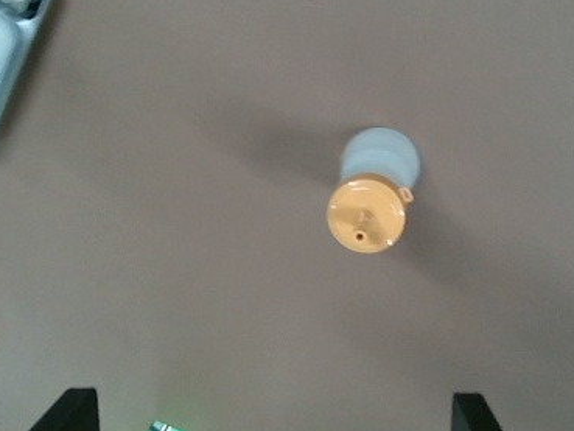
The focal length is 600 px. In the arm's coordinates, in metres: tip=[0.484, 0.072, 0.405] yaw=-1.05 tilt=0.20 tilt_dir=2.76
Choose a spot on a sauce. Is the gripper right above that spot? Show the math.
Sauce: pixel (369, 192)
Where the gripper would land: (359, 184)
Gap right in the picture ≈ 0.007 m
Gap up in the picture ≈ -0.004 m
Picture right, in the arm's axes = (cos(yaw), sin(yaw)) = (cos(-1.05), sin(-1.05)) = (0.498, -0.867)
Picture up, in the arm's axes = (-sin(yaw), cos(yaw)) = (0.867, 0.498)
Move = gap right × picture right + gap up × picture up = 0.007 × (0.498, -0.867) + (-0.004) × (0.867, 0.498) = (0.000, -0.008) m
Goal = tip + move = (0.484, 0.072) + (0.000, -0.008) = (0.484, 0.064) m
Length of the move = √(0.000² + (-0.008)²) = 0.008 m
Lined up (within 0.02 m)? 0.008 < 0.02, so yes
